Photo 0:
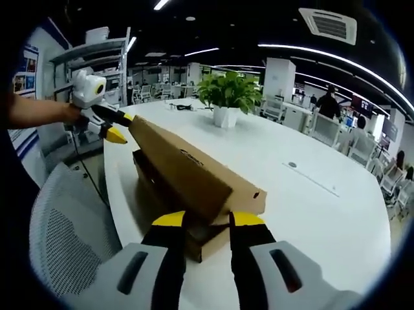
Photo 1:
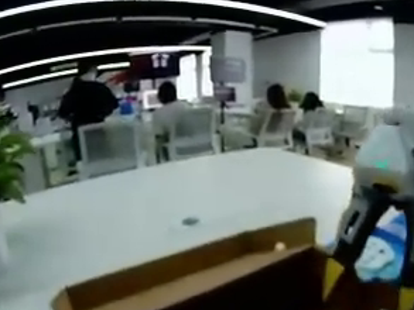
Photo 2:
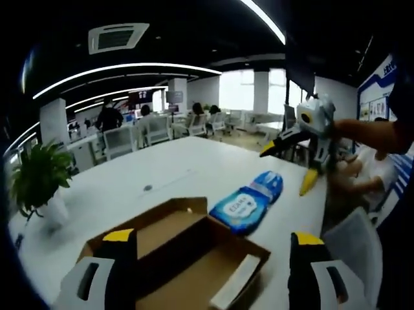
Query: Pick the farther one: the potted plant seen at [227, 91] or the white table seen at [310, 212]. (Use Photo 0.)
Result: potted plant
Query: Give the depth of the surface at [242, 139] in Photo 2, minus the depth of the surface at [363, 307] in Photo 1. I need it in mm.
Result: 3649
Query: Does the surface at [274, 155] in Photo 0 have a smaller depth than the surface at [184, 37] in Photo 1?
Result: Yes.
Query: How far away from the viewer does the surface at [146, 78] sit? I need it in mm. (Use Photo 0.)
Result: 5775
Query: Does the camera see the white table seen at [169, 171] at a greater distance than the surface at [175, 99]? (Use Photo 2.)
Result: No.
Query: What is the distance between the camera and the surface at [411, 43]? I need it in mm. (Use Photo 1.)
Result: 3722
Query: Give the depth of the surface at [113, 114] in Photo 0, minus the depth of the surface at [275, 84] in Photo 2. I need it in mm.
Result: -3263
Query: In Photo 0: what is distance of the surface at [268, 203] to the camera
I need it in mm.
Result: 314
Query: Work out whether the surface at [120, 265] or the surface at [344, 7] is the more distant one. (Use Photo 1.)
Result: surface at [344, 7]
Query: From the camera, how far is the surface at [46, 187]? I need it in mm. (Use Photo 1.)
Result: 2914
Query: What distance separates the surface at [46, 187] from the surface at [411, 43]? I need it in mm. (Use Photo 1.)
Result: 5424
